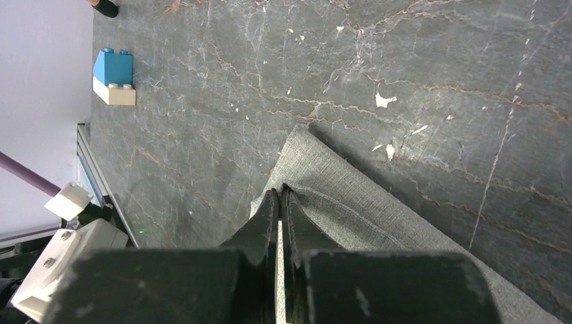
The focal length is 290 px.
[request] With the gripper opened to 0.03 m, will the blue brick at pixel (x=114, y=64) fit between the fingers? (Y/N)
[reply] N
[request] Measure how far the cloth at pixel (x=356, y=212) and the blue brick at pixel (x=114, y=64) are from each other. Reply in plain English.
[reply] Taking depth into account, the cloth at pixel (x=356, y=212) and the blue brick at pixel (x=114, y=64) are 34.8 cm apart.
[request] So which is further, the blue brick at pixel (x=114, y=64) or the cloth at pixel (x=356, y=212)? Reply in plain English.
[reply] Between the blue brick at pixel (x=114, y=64) and the cloth at pixel (x=356, y=212), the greater distance from the camera belongs to the blue brick.
